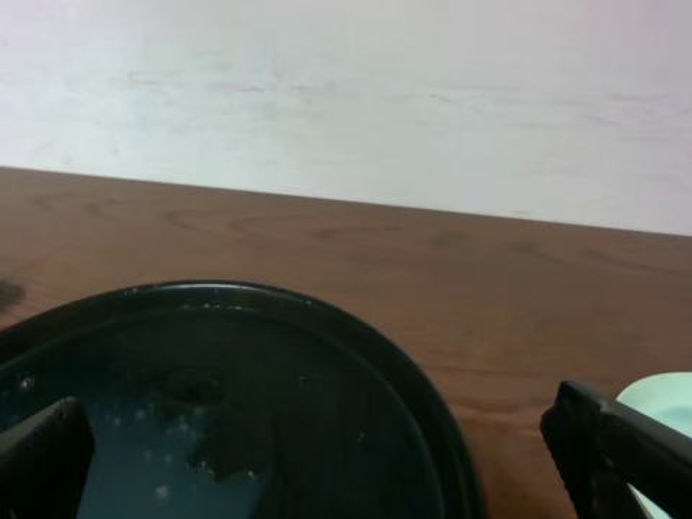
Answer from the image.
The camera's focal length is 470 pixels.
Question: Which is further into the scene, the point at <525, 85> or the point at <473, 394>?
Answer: From the camera's viewpoint, the farther of the point at <525, 85> and the point at <473, 394> is the point at <525, 85>.

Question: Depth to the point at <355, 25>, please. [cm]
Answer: In this image, the depth of the point at <355, 25> is roughly 52.6 cm.

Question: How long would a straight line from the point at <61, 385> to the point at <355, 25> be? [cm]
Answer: Measured in 3D, the distance from the point at <61, 385> to the point at <355, 25> is 46.3 cm.

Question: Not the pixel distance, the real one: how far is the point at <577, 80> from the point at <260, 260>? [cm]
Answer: The estimated distance from the point at <260, 260> to the point at <577, 80> is 39.8 cm.

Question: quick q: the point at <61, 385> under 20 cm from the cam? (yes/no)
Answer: No

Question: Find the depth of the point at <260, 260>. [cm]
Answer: Looking through the camera, the point at <260, 260> is about 48.6 cm away.

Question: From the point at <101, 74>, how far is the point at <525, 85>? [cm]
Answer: The Euclidean distance from the point at <101, 74> to the point at <525, 85> measures 52.7 cm.

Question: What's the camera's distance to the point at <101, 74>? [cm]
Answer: The z-distance from the camera to the point at <101, 74> is 58.8 cm.

